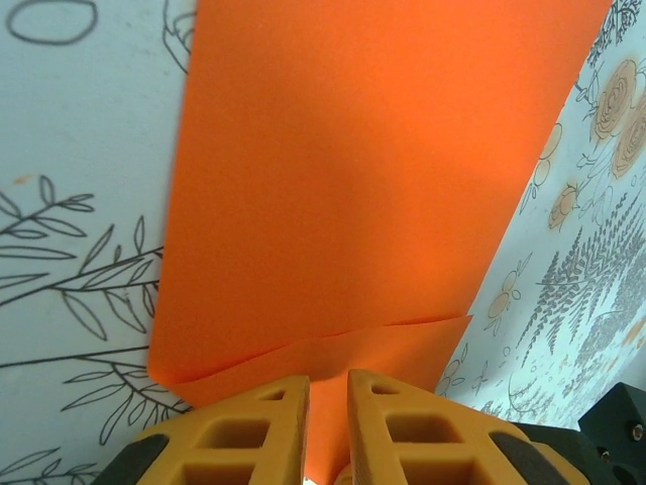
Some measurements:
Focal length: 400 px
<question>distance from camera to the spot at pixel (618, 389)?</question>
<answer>0.129 meters.</answer>
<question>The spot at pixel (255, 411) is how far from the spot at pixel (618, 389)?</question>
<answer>0.125 meters.</answer>
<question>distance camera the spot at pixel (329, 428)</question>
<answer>0.104 meters.</answer>
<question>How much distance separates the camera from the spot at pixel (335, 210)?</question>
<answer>0.076 meters.</answer>
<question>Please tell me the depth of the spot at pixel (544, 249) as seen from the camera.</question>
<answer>0.155 meters.</answer>
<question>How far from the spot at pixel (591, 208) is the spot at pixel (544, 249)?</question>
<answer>0.037 meters.</answer>
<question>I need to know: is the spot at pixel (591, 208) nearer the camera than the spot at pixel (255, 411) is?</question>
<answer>Nope.</answer>
